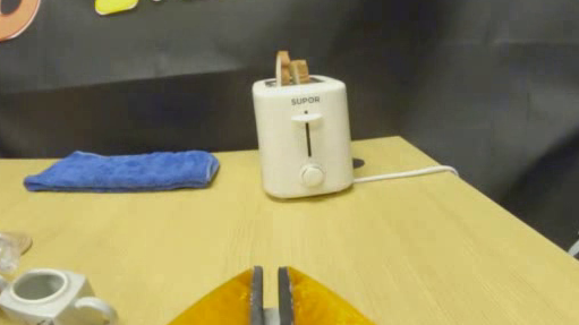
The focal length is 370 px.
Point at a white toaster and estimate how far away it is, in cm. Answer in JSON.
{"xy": [300, 111], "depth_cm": 47.8}
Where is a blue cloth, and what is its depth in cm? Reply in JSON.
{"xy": [154, 171], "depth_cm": 62.9}
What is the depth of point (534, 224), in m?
0.649
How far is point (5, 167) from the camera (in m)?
0.803
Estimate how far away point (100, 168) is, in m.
0.664
